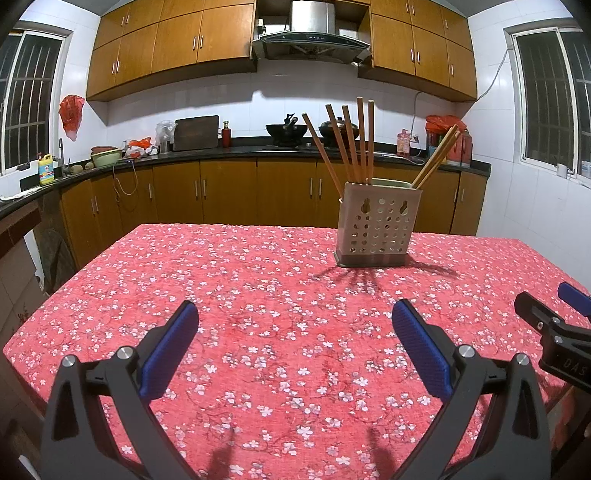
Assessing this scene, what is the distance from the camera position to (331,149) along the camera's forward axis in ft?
4.985

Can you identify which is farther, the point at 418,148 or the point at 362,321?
the point at 418,148

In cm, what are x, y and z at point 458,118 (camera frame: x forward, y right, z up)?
(175.7, 169.4, 125.8)

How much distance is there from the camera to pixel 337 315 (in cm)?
28.3

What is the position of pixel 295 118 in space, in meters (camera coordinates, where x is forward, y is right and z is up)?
(1.303, -0.002, 0.743)

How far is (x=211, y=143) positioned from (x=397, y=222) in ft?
6.147

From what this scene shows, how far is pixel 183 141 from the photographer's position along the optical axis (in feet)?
5.797

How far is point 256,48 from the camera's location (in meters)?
1.342

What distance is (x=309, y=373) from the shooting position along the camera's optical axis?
201 mm

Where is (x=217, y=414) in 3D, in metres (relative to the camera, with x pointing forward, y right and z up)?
(0.152, -0.067, -0.149)

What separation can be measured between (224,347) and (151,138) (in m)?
2.309

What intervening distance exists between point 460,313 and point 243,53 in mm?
1876

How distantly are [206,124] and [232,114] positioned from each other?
0.243m

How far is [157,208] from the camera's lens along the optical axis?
148.4 centimetres

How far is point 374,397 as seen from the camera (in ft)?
0.565

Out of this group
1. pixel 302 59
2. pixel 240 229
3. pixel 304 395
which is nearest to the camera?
pixel 304 395

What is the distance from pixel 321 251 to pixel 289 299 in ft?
0.521

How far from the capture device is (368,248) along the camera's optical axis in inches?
15.19

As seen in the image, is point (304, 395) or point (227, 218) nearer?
point (304, 395)

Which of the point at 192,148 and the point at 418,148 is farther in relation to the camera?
the point at 418,148

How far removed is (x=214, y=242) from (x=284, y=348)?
298 mm

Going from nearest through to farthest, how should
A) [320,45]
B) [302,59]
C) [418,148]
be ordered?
[320,45] → [302,59] → [418,148]

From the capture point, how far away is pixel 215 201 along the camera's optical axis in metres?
1.501
